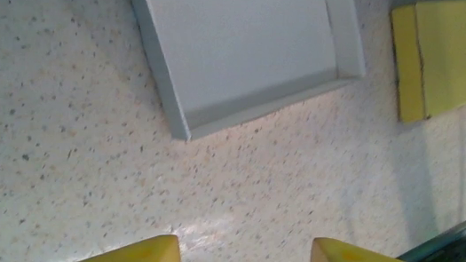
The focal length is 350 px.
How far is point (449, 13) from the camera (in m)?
0.42
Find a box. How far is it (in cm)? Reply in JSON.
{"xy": [445, 39], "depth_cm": 41.4}
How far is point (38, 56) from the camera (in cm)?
21.3
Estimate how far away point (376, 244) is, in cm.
41.9
